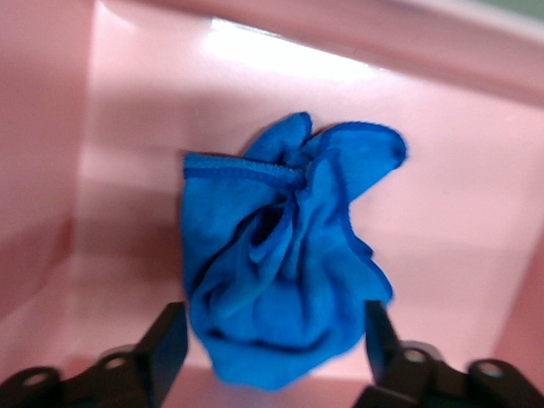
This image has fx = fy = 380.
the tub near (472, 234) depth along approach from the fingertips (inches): 3.5
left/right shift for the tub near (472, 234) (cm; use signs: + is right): 12.7
